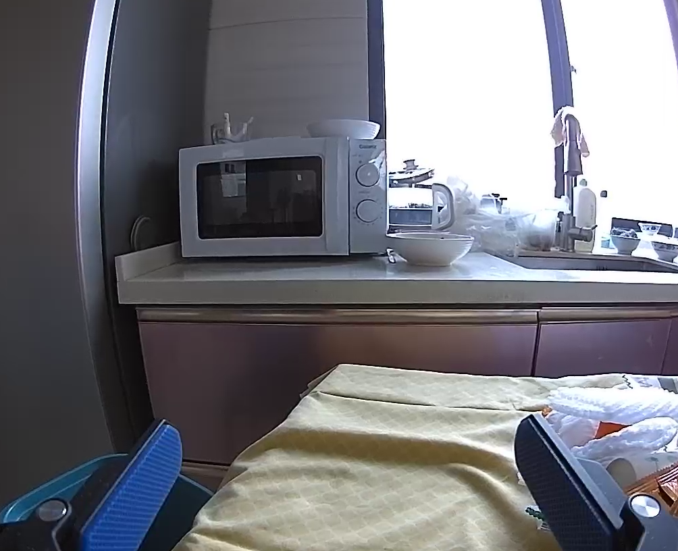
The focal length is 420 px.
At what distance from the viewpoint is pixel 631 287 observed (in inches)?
25.99

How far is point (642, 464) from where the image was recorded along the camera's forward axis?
19.5 centimetres

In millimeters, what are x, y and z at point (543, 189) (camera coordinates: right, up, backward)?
(711, 310, -1310)

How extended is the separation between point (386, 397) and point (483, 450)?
0.464 feet

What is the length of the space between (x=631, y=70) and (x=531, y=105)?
562mm

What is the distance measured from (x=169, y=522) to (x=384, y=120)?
1240 millimetres

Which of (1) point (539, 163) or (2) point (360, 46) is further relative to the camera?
(1) point (539, 163)

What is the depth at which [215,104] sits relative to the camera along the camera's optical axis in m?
1.169

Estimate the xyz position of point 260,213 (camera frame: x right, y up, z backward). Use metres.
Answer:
(-0.166, 0.133, -0.865)

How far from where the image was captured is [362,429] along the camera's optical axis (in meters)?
0.350

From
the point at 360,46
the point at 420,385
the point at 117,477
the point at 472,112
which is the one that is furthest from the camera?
the point at 472,112

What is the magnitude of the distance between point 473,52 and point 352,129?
715 mm

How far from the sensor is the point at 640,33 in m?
1.189

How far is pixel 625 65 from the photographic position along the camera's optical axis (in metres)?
1.227

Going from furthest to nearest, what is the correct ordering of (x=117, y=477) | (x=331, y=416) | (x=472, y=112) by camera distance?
(x=472, y=112) > (x=331, y=416) > (x=117, y=477)

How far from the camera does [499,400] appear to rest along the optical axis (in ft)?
1.343

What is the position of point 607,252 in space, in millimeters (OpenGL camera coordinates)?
(876, 88, -1160)

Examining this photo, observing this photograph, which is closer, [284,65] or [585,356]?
[585,356]

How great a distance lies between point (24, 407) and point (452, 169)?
1.360 meters

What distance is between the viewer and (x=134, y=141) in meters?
0.746

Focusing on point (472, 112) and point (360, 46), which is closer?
point (360, 46)

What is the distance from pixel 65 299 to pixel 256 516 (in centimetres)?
55.1

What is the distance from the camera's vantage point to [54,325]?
1.969 ft
